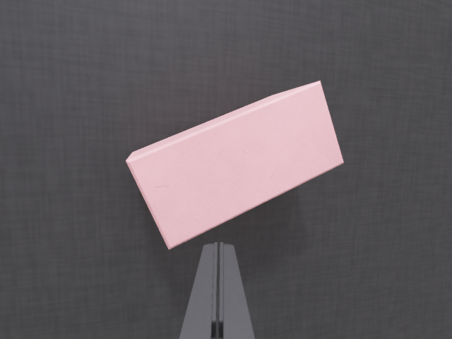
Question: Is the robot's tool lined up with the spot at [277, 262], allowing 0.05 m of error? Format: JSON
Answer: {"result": false}

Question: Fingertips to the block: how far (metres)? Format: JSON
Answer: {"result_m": 0.041}

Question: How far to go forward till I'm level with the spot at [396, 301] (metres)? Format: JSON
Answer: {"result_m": 0.051}

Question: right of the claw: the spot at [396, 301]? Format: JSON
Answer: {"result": true}

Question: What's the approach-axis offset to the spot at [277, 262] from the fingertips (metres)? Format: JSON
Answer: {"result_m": 0.050}

